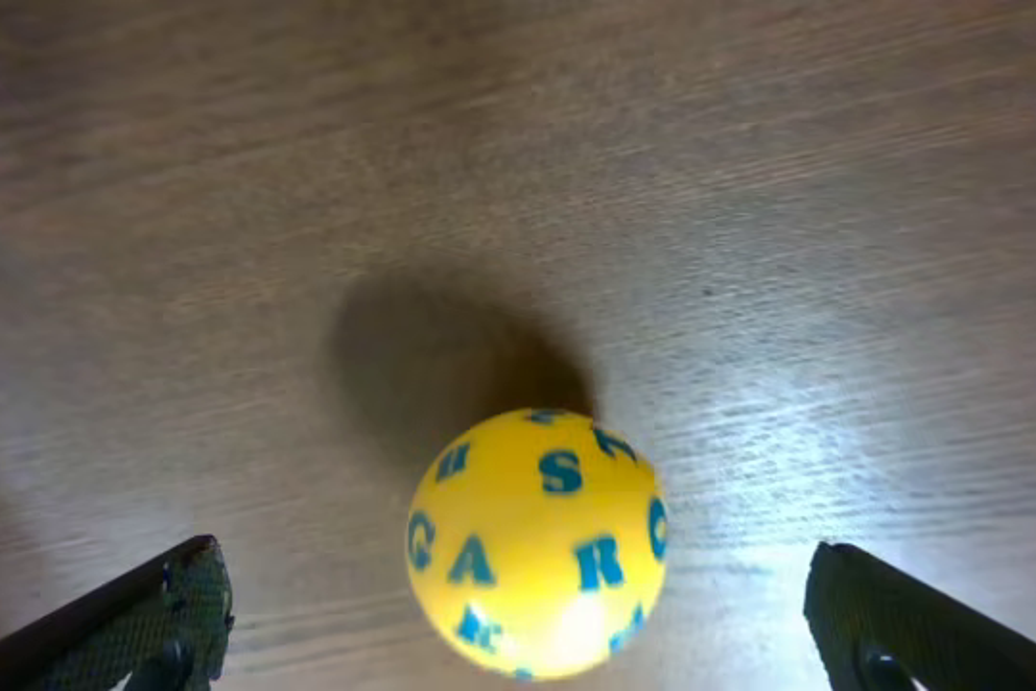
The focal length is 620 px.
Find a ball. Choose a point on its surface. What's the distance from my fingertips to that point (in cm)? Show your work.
Where the fingertips would meet: pixel (524, 572), depth ≈ 9.5 cm
Ball: pixel (538, 521), depth ≈ 13.2 cm
Forward = object depth - fingertip depth = 13.2 - 9.5 = 3.7 cm
Right of the fingertips ≈ 0.3 cm
Down from the fingertips ≈ 0.3 cm
Distance = sqrt(forward^2 + right^2 + down^2) = sqrt(3.7^2 + 0.3^2 + 0.3^2) = 3.7 cm
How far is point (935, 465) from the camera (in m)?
0.199
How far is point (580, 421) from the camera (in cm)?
15.4
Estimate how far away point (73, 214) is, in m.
0.157
